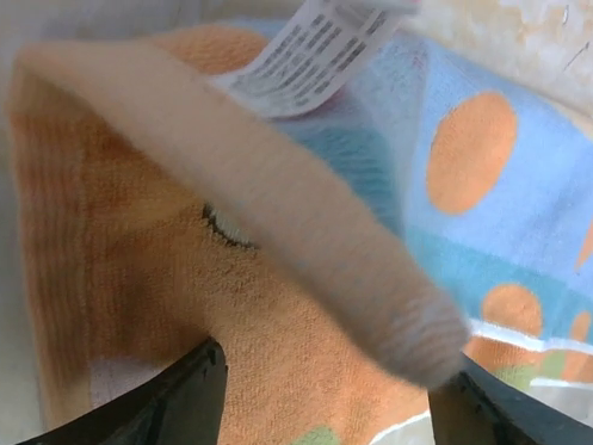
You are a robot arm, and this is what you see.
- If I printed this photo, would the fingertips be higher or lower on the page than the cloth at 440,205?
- lower
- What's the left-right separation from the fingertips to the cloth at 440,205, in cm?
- right 4 cm
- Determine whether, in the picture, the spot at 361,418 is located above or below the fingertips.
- below
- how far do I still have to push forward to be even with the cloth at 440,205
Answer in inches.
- 2 in
